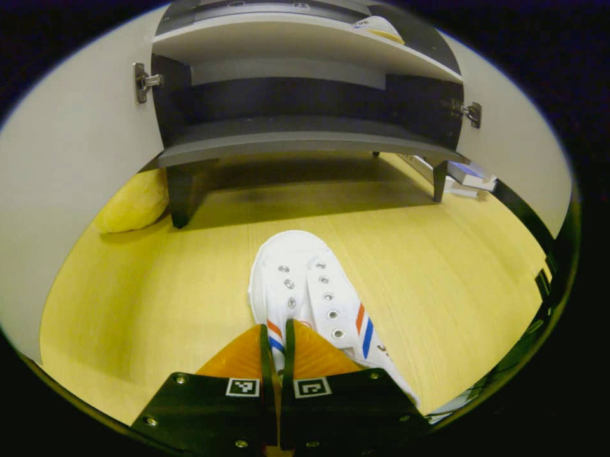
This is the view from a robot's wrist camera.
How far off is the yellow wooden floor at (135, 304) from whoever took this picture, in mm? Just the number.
153

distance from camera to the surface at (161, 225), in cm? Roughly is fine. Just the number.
25

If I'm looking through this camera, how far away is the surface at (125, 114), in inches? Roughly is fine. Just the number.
4

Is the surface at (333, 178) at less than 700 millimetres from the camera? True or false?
true

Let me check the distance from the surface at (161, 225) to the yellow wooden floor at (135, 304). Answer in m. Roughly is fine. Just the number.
0.14

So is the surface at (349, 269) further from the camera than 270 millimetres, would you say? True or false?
false

